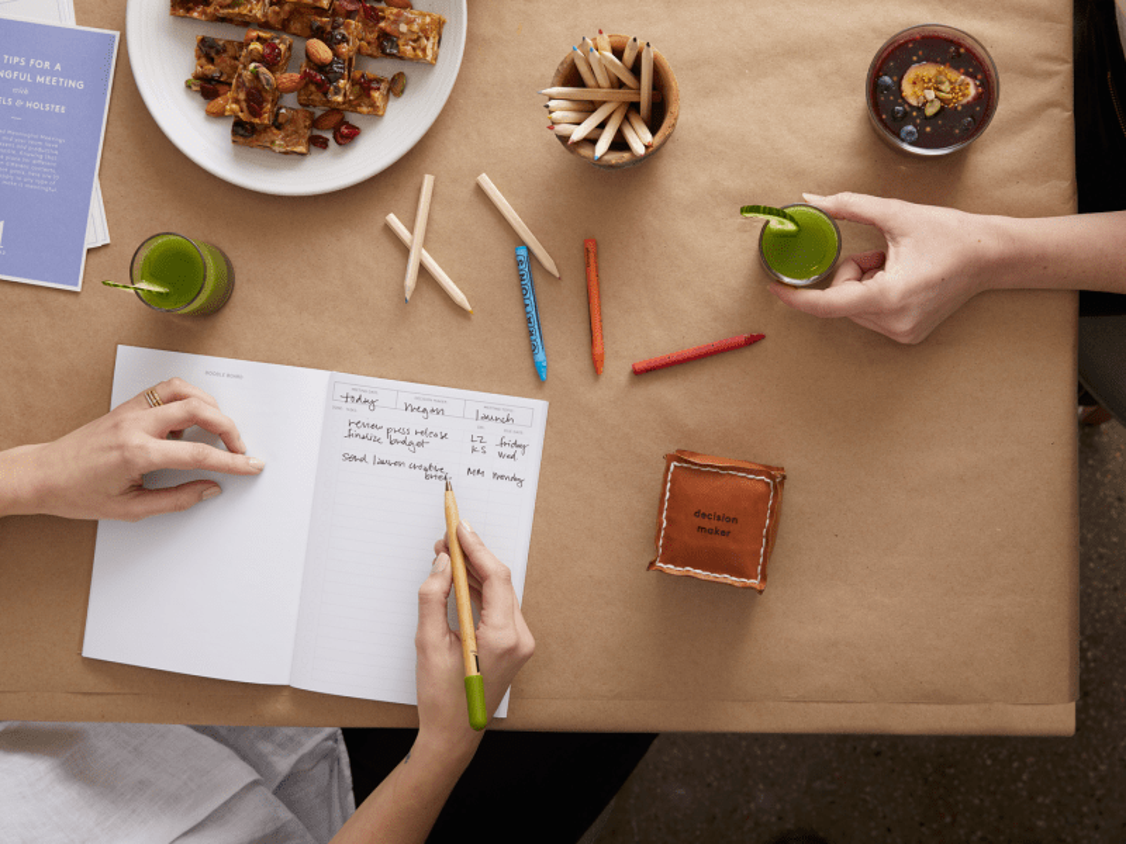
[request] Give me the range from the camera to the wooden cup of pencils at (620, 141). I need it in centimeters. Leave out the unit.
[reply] 60.5
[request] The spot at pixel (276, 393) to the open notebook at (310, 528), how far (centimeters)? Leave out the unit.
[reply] 9.6
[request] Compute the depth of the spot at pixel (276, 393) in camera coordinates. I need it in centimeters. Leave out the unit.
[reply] 62.8
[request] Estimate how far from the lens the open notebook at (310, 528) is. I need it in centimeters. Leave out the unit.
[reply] 62.6
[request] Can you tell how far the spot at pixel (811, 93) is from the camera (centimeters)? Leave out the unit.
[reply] 62.2
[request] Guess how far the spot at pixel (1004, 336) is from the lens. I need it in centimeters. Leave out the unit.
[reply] 61.9
